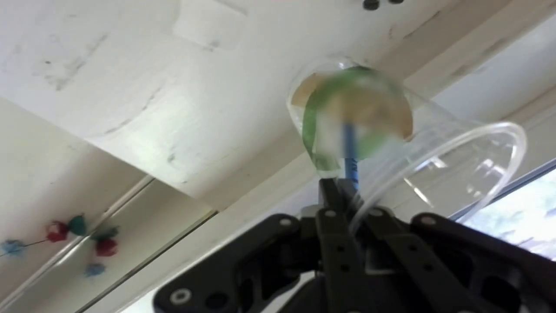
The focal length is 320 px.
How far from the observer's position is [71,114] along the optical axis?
0.953 feet

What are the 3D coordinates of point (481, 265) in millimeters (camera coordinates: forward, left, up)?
(103, -65, -35)

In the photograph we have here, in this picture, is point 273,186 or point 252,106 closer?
point 252,106

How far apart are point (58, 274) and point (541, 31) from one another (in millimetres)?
981

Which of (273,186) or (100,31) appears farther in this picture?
(273,186)

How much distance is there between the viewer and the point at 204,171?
374 millimetres

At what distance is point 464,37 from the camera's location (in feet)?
1.026

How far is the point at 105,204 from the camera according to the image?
664 mm

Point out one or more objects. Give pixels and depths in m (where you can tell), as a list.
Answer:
- blue stick (351, 171): 0.164 m
- green band (310, 119)

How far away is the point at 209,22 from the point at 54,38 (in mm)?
118

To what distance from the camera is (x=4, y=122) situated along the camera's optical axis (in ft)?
1.644

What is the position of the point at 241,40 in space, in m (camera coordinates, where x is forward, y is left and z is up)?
(0.277, 0.034, 0.103)

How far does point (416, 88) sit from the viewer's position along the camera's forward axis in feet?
1.009

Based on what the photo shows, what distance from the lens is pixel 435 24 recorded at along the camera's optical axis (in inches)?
12.00

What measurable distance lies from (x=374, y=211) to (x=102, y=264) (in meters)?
0.799

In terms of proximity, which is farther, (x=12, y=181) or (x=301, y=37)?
(x=12, y=181)

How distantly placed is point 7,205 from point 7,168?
0.100 meters

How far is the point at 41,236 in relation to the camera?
0.682 m
